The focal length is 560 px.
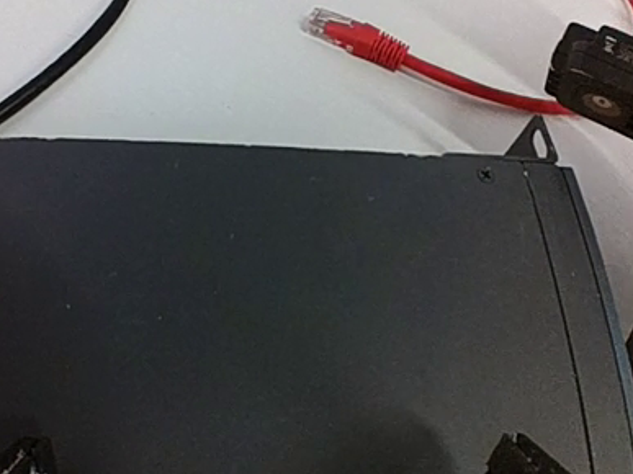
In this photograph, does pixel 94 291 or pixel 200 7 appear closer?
pixel 94 291

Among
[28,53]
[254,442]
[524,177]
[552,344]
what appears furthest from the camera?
[28,53]

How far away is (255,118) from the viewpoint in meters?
0.201

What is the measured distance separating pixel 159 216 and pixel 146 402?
0.144ft

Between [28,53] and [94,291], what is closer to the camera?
[94,291]

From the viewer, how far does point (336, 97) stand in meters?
0.214

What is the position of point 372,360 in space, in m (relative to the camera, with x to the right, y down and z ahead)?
(0.013, 0.028, 0.124)

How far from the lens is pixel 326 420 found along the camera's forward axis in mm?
116

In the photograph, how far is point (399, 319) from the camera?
0.426ft

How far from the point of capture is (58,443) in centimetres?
10.1

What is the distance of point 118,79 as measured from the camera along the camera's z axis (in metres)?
0.197

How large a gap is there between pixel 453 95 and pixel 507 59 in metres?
0.046

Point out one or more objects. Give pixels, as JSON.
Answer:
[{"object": "red cable", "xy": [362, 41]}]

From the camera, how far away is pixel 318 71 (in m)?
0.218

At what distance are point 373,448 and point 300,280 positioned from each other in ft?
0.137

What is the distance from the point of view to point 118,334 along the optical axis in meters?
0.114

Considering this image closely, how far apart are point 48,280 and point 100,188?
0.087 feet

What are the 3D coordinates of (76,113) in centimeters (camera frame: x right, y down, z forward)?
(-8.7, -4.4, 18.6)
